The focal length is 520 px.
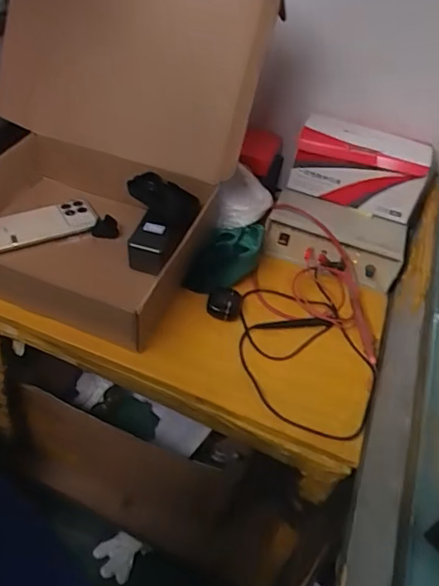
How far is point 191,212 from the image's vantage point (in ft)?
2.409

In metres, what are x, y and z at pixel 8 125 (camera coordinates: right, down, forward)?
(-0.333, -0.265, 0.802)

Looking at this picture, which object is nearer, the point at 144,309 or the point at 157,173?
the point at 144,309

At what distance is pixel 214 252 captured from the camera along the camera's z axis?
2.417ft

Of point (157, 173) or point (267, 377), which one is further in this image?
point (157, 173)

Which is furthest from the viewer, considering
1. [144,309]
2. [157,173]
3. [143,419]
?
[143,419]

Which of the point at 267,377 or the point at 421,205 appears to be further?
the point at 421,205

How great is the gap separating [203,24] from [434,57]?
17.27 inches

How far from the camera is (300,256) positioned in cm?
80.3

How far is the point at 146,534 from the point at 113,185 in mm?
598

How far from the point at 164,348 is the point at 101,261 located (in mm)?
191

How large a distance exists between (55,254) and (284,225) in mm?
338

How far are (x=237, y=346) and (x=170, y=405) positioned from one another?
0.370 feet

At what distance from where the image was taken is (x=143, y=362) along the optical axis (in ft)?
2.043

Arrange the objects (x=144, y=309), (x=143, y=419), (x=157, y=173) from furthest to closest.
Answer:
(x=143, y=419) > (x=157, y=173) > (x=144, y=309)

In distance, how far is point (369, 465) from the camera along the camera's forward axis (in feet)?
1.702

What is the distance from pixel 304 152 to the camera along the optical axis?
0.768 meters

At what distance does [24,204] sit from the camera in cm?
84.9

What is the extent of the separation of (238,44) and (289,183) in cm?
21.8

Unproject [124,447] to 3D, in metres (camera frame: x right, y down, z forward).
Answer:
(-0.151, 0.246, 0.835)

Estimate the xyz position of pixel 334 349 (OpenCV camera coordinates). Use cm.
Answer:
(14.7, 7.3, 68.7)

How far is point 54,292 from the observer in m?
0.595

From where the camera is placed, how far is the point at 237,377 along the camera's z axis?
2.076ft
